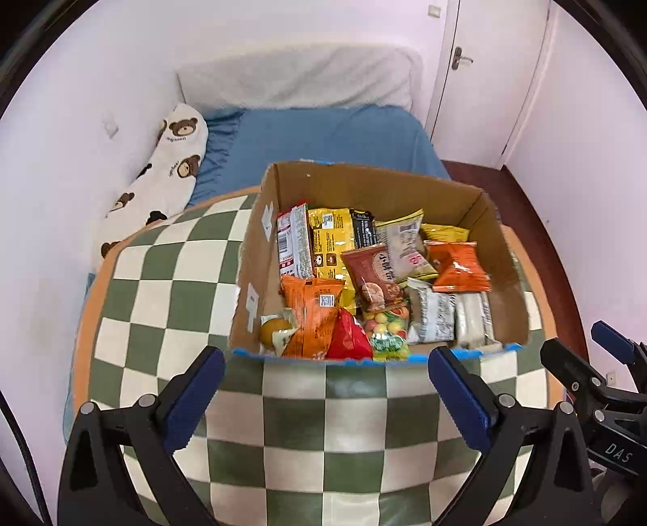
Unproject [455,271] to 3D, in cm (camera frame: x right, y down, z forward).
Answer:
(16.7, -0.1, 29.8)

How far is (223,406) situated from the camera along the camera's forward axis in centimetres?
27.1

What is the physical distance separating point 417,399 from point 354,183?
31.8cm

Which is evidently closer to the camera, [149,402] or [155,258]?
[149,402]

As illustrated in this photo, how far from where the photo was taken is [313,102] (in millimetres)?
1411

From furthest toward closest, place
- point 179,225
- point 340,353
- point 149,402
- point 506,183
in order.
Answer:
1. point 506,183
2. point 179,225
3. point 340,353
4. point 149,402

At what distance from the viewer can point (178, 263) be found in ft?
1.139

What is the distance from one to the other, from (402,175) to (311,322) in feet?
0.785

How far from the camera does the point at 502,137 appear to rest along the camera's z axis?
1.508m

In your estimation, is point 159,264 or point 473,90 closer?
point 159,264

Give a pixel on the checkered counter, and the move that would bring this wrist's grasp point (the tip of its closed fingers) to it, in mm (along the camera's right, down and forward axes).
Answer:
[324, 425], offset (-5, 161, 143)

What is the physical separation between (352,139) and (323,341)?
1.334 m

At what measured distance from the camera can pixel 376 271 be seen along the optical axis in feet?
1.059

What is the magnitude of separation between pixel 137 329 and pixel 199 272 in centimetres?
14.5

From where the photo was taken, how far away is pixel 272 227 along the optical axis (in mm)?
359

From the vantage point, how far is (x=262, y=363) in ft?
0.966

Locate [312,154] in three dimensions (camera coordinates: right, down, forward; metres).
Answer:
(-0.087, -0.630, 1.231)

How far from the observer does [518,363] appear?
1.008ft
